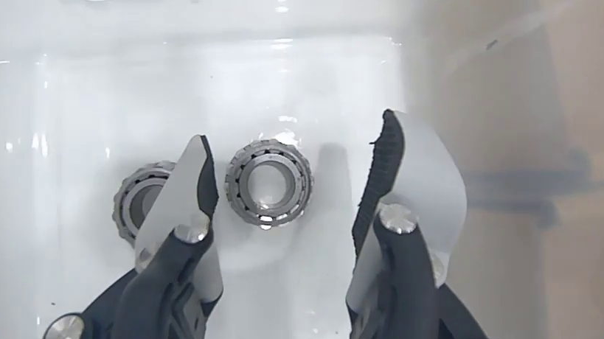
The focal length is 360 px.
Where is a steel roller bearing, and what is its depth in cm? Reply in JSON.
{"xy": [267, 186], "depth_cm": 15.3}
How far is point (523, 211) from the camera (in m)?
0.10
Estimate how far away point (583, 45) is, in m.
0.08
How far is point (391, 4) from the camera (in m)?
0.14
